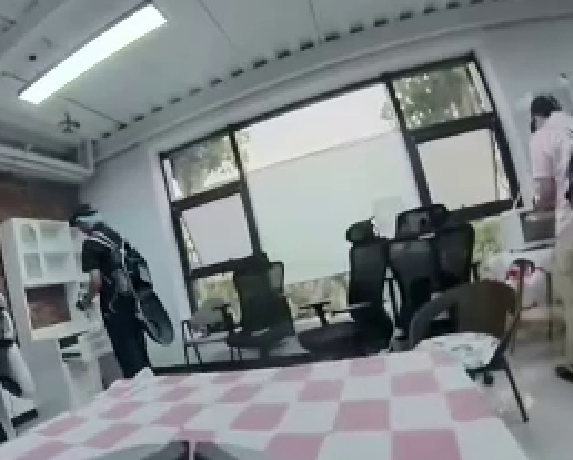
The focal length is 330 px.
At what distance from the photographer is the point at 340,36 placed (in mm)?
3142

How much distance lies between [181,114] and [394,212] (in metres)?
2.325

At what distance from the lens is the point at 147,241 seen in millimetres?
3583

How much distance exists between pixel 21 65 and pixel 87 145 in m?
1.601

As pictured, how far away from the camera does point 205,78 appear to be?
3.195m

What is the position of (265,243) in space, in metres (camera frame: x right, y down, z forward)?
(-0.217, 0.139, 3.555)

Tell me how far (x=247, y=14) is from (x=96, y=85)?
57.67 inches

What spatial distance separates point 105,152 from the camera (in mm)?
3582

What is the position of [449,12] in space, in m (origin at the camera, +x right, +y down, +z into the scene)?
(1.627, -2.067, 2.979)

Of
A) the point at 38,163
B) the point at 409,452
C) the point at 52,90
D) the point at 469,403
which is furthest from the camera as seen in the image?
the point at 38,163

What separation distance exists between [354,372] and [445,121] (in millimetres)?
3392

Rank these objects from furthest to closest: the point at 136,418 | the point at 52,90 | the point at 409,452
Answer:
the point at 52,90, the point at 136,418, the point at 409,452

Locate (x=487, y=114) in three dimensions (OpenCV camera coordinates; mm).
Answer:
(2016, -1157, 3236)

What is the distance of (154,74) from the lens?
2.833 metres

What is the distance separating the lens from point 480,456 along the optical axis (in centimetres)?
26.7

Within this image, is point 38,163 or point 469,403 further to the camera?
point 38,163

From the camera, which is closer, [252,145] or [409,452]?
[409,452]

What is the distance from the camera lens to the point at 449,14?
2979 millimetres

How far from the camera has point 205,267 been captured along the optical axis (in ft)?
12.152

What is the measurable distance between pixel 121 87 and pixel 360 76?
7.744ft

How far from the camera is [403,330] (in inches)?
83.10

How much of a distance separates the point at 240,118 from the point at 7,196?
262.1cm

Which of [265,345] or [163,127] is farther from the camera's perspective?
[163,127]
